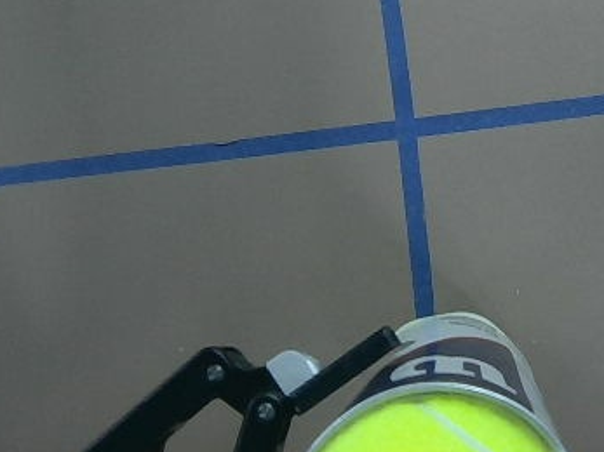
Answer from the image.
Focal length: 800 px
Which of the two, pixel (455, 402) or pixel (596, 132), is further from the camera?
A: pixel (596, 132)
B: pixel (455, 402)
A
